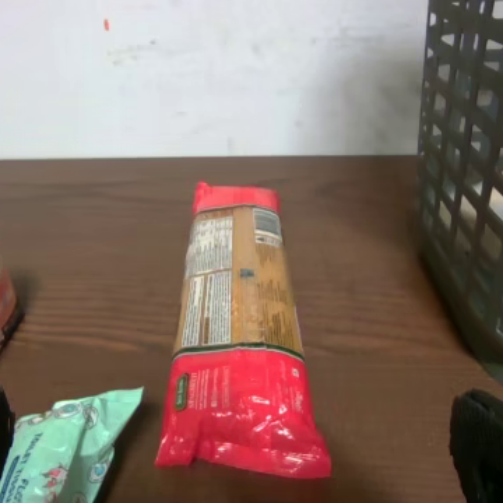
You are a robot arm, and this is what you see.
Across the image, toward the mint packet, which way does the red pasta package need to go? Left or right?
Left.
Will moving the gripper forward by 0.14m overshoot the mint packet at the fingertips?
Yes.
In the camera frame, which vertical direction should the end effector take to move away from the mint packet: up or down?
Up.
robot gripper, reach the red pasta package: which vertical image direction?
Down.
